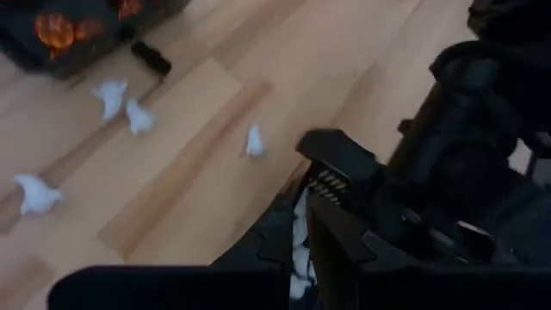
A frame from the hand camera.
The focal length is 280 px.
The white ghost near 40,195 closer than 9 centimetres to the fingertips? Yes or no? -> no
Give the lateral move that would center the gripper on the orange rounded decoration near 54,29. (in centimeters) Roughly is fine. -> left: 18 centimetres
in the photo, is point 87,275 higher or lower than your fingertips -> lower
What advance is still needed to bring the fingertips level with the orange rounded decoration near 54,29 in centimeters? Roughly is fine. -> approx. 13 centimetres
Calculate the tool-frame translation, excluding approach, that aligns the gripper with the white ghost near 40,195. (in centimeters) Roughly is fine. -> left: 17 centimetres, then down: 3 centimetres
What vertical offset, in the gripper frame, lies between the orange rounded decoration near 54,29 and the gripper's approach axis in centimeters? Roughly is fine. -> up: 7 centimetres
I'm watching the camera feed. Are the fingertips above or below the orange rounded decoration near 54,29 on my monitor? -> below
